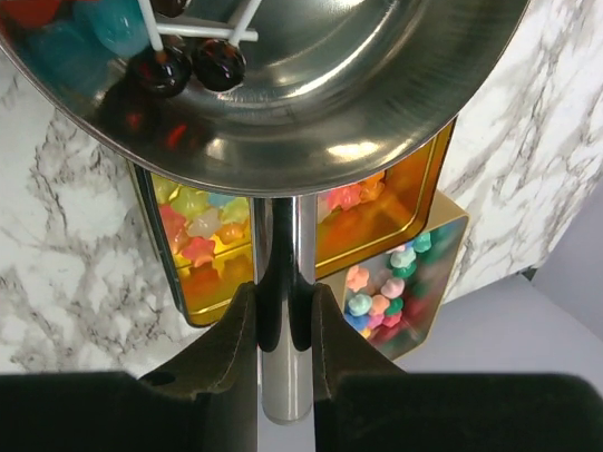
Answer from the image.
[INFO] which farther the spot at 560,356 or the spot at 272,179: the spot at 560,356
[INFO] the spot at 104,233 camera depth: 0.24 m
[INFO] the spot at 17,121 z-depth: 0.18 m
[INFO] front-most of the spot at 536,350, the spot at 352,219: the spot at 352,219
[INFO] sensor-to-spot at 79,328 distance: 0.27 m
